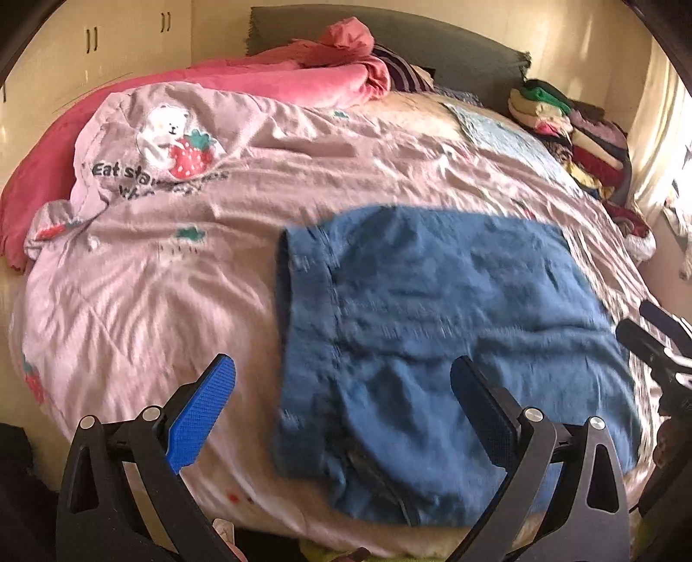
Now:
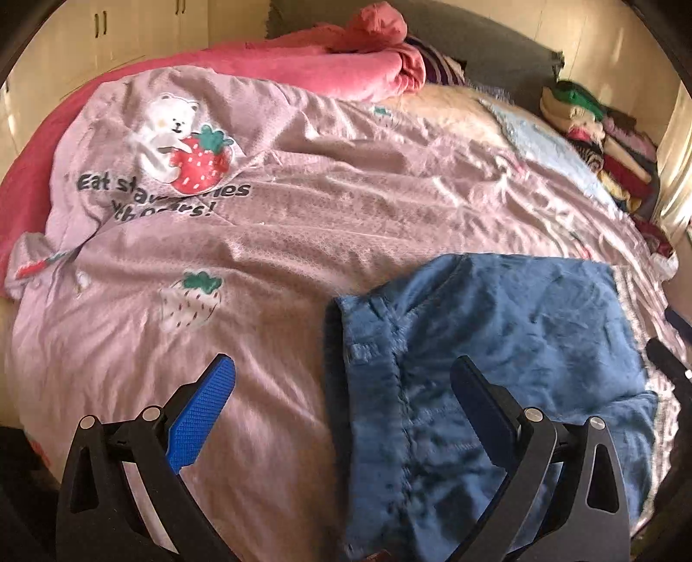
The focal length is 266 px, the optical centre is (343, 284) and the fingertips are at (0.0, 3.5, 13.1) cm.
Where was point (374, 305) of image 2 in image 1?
[311, 231]
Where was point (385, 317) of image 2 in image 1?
[319, 239]
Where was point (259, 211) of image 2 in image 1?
[235, 188]
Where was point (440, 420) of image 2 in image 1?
[365, 310]
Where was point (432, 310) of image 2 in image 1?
[360, 238]
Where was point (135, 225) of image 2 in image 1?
[139, 201]
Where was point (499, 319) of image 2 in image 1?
[421, 246]
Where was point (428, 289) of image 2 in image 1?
[357, 225]
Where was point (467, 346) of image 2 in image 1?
[389, 262]
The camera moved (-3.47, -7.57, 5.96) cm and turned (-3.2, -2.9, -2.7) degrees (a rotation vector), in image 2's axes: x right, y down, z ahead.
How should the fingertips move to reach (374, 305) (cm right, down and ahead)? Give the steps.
In image 1: (311, 231)
Lens distortion: small
Without the rotation = (311, 231) rotated by (3.2, 2.9, 2.7) degrees = (327, 214)
Disparity in y = 214 - 305 = -91 px
Pixels from centre = 214 - 284 = -70 px
Depth = (focal length * move down - pixels from centre * move ahead) / disparity = (266 * (-7.57) - (-70) * 5.96) / (-91) = (-2013.62 - (-417.2)) / (-91) = -1596.42 / (-91) = 17.5 cm
Right of the camera = (x - centre x) * depth / focal length = (374 - 343) * 17.5 / 266 = 2.0 cm
Down from the camera = (y - centre y) * depth / focal length = (305 - 284) * 17.5 / 266 = 1.4 cm
From the fingertips = (right, down, depth) - fingertips = (2.0, 1.4, 17.5) - (0.0, 3.5, 13.1) = (2.0, -2.1, 4.4) cm
If I closed now, would that point be between the fingertips? no
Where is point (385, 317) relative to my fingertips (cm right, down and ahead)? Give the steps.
In image 1: (319, 239)
Lens distortion: small
Without the rotation = (319, 239) rotated by (3.2, 2.9, 2.7) degrees = (335, 223)
Disparity in y = 223 - 317 = -94 px
Pixels from centre = 223 - 284 = -61 px
Depth = (focal length * move down - pixels from centre * move ahead) / disparity = (266 * (-7.57) - (-61) * 5.96) / (-94) = (-2013.62 - (-363.56)) / (-94) = -1650.06 / (-94) = 17.6 cm
Right of the camera = (x - centre x) * depth / focal length = (385 - 343) * 17.6 / 266 = 2.8 cm
Down from the camera = (y - centre y) * depth / focal length = (317 - 284) * 17.6 / 266 = 2.2 cm
From the fingertips = (right, down, depth) - fingertips = (2.8, 2.2, 17.6) - (0.0, 3.5, 13.1) = (2.8, -1.3, 4.5) cm
If I closed now, would that point be between the fingertips? no
